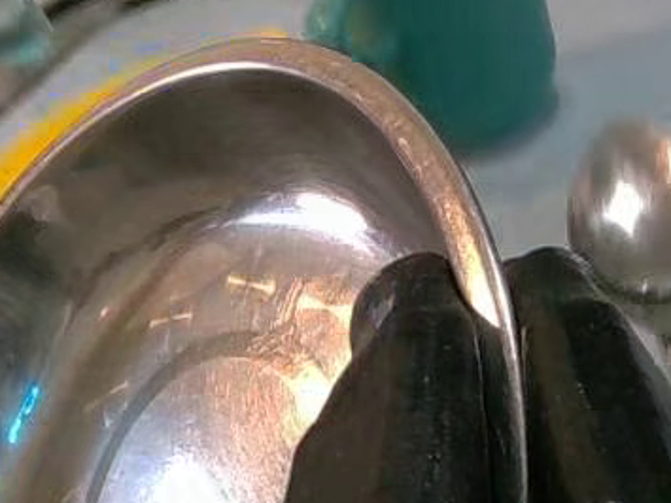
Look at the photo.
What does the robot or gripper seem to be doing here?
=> It seems to be gripping a shiny metal dish by its rim, perhaps to pick it up or put it down.
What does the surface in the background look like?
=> It looks like a pale, bluish-grey surface, though it is blurry.
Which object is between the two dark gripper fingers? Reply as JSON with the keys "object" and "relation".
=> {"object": "rim of a shiny metal dish", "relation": "between the two dark gripper fingers"}
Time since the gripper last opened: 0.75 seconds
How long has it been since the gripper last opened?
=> 0.75 seconds
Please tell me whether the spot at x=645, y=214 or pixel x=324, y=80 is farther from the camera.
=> spot at x=645, y=214
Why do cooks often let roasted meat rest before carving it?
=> Resting helps the meat hold on to more of its juices when it is cut.
